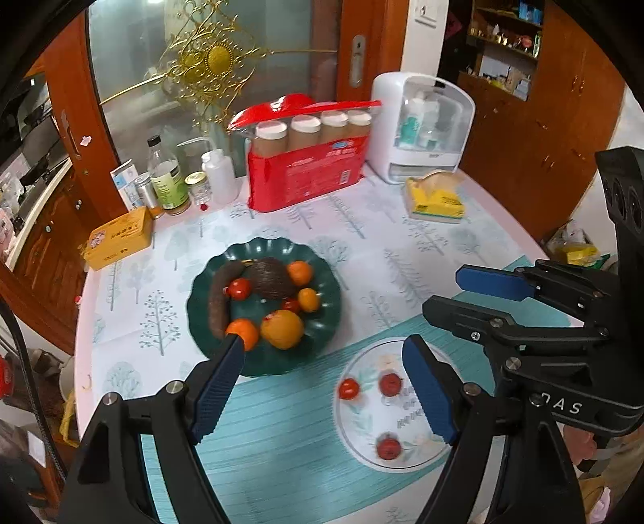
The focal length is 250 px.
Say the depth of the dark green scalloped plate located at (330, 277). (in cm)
Estimated at 39 centimetres.
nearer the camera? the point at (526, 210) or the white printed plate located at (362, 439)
The white printed plate located at (362, 439) sits closer.
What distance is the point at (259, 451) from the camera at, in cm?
Roughly 25 centimetres from the viewpoint.
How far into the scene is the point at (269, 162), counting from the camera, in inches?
Roughly 16 inches.
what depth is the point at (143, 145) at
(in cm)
The depth is 43 centimetres.
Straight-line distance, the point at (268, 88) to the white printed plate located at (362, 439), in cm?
My estimate is 72 centimetres.
